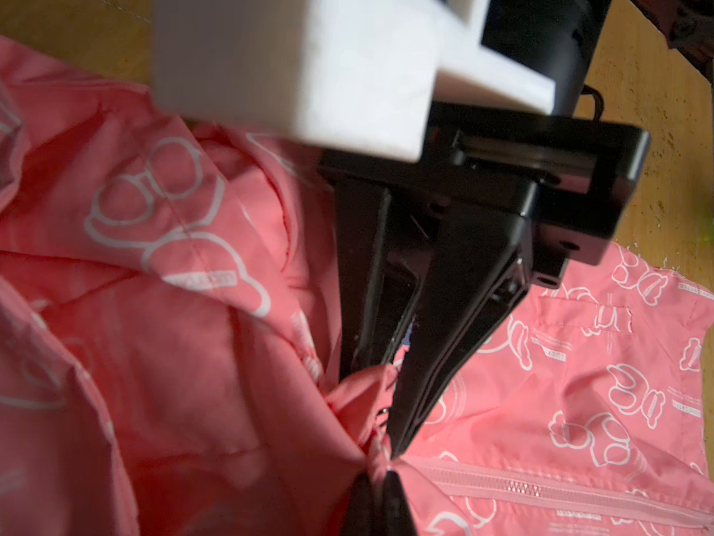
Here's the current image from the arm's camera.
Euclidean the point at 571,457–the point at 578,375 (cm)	5.2
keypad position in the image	No keypad visible.
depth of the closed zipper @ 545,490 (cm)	20.7
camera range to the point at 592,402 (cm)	23.3
